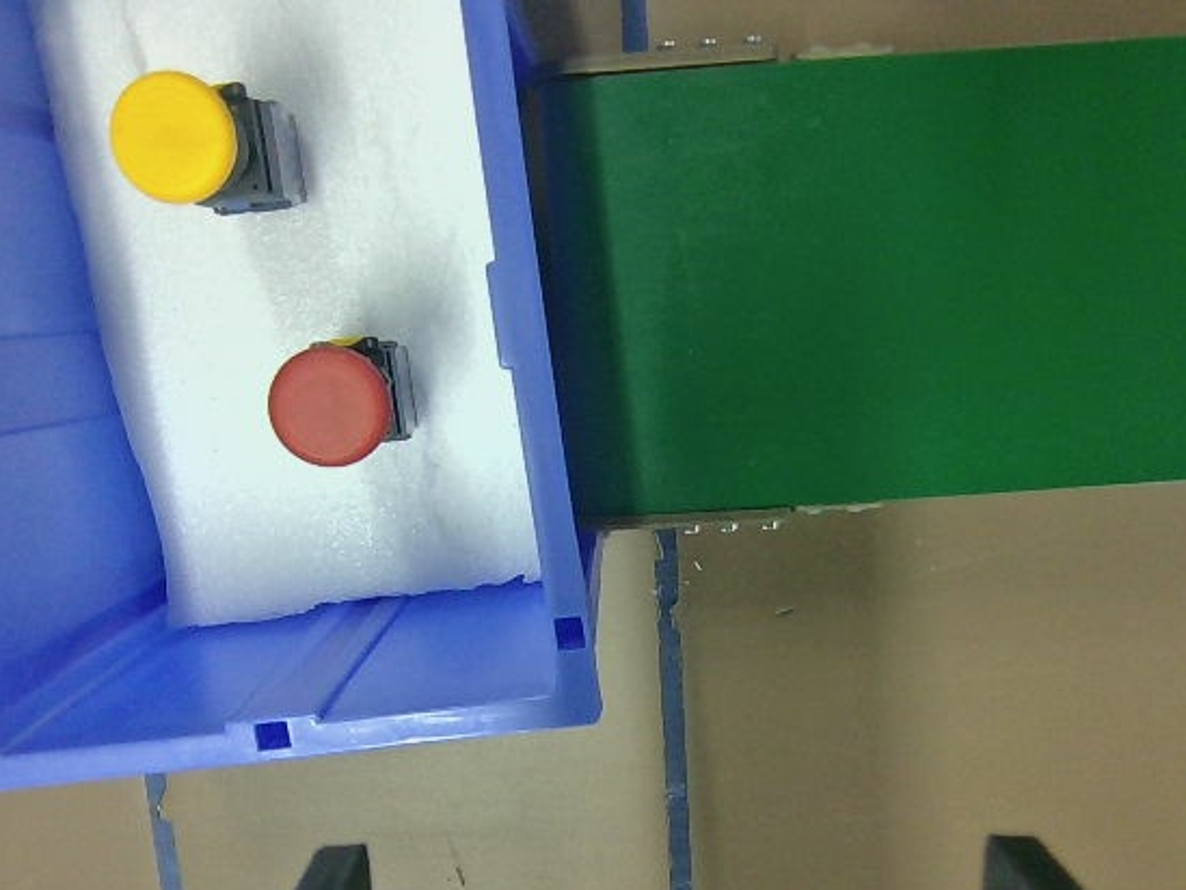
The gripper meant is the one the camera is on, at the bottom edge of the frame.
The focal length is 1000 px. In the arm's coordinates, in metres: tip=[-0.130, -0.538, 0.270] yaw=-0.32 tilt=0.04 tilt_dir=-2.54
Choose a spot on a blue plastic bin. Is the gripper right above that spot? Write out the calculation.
Blue plastic bin: pixel (63, 668)
Where the gripper would land: (640, 545)
Gap right in the picture: about -0.202 m
Gap up in the picture: about -0.022 m
Picture right, in the arm's axes = (cos(yaw), sin(yaw)) = (cos(-0.32), sin(-0.32)) = (0.949, -0.315)
Picture up, in the arm's axes = (-sin(yaw), cos(yaw)) = (0.315, 0.949)
Move = gap right * picture right + gap up * picture up = -0.202 * (0.949, -0.315) + (-0.022) * (0.315, 0.949) = (-0.199, 0.043) m
New position = tip + move = (-0.130, -0.538) + (-0.199, 0.043) = (-0.329, -0.495) m
Length of the move = sqrt((-0.199)^2 + 0.043^2) = 0.204 m
Lined up (within 0.02 m)? 0.204 >= 0.02, so no
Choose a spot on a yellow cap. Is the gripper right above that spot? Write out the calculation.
Yellow cap: pixel (176, 143)
Where the gripper would land: (640, 545)
Gap right in the picture: about -0.138 m
Gap up in the picture: about 0.147 m
Picture right, in the arm's axes = (cos(yaw), sin(yaw)) = (cos(-0.32), sin(-0.32)) = (0.949, -0.315)
Picture up, in the arm's axes = (-sin(yaw), cos(yaw)) = (0.315, 0.949)
Move = gap right * picture right + gap up * picture up = -0.138 * (0.949, -0.315) + 0.147 * (0.315, 0.949) = (-0.085, 0.183) m
New position = tip + move = (-0.130, -0.538) + (-0.085, 0.183) = (-0.215, -0.355) m
Length of the move = sqrt((-0.085)^2 + 0.183^2) = 0.202 m
Lined up (within 0.02 m)? 0.202 >= 0.02, so no
